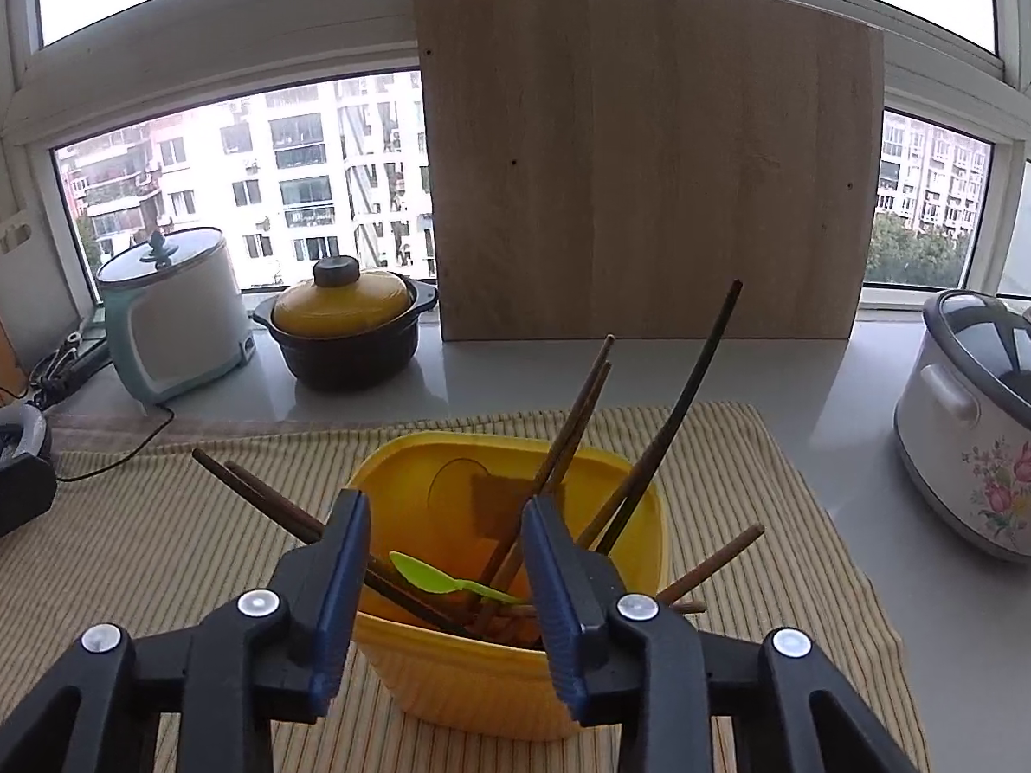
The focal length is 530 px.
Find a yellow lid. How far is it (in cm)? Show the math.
Pixel: (345, 299)
Endpoints: (272, 313), (403, 280)
Span in the image = sqrt((403 - 272)**2 + (313 - 280)**2) = 135 px
Real span ~ 14.3 cm
Distance from the camera = focal length * real span / span in the image = 530 * 14.3 / 135 = 56.1 cm
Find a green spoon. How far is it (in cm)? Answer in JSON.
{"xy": [417, 573], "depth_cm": 20.3}
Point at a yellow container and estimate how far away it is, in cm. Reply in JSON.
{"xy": [432, 487], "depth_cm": 27.6}
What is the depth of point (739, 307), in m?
0.564
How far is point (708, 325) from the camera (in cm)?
58.1
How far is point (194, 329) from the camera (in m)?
0.545
